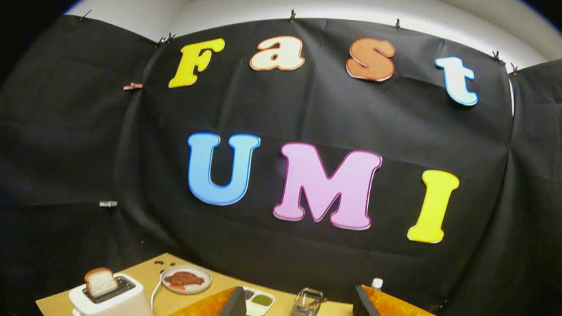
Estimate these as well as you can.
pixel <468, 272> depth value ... 54.6 cm
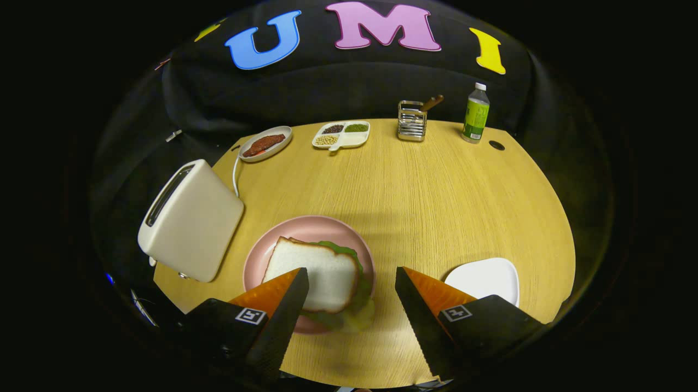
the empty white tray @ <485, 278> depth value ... 17.4 cm
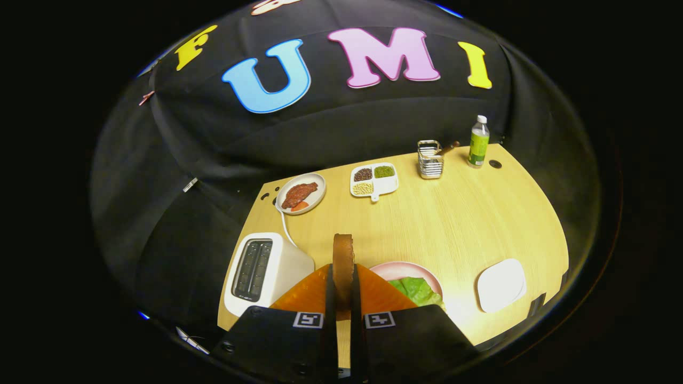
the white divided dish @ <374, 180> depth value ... 56.7 cm
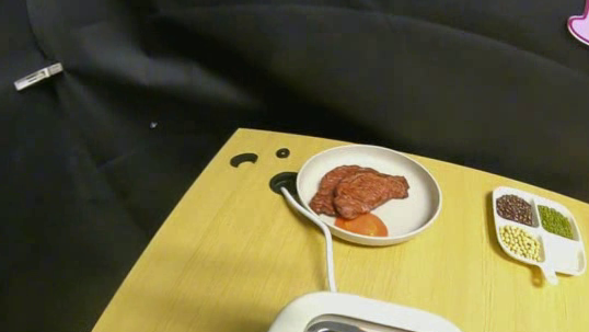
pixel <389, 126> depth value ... 63.2 cm
